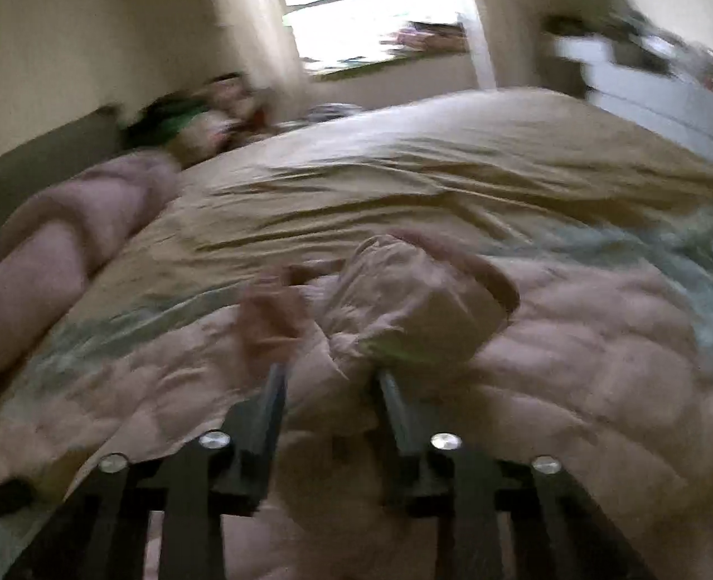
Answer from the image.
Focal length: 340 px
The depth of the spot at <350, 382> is 11.9 cm.
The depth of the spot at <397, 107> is 125.5 cm.
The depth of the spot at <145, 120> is 144.7 cm.
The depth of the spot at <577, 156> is 48.9 cm.
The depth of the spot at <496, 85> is 195.4 cm.
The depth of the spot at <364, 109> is 228.8 cm.
